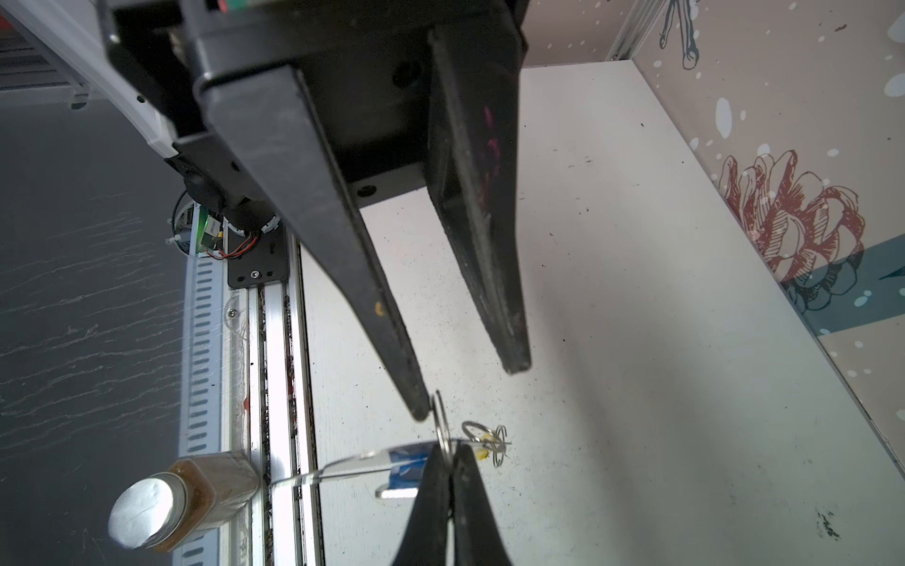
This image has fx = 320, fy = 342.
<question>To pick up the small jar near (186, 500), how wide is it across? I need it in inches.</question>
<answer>roughly 2.1 inches</answer>
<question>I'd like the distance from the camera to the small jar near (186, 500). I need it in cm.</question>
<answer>roughly 23.9 centimeters</answer>
